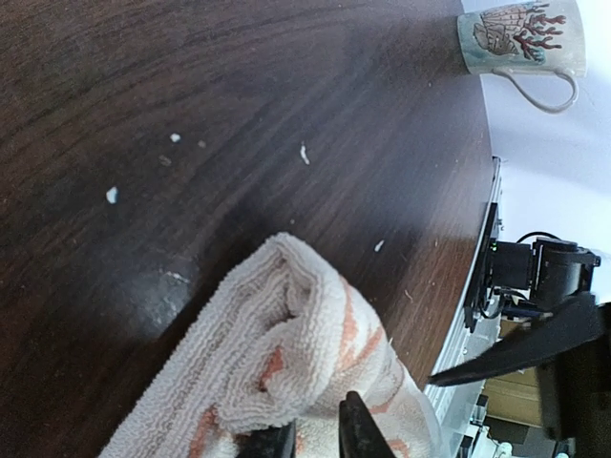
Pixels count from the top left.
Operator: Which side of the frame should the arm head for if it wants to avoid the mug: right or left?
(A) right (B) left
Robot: B
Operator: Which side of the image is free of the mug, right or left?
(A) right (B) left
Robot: B
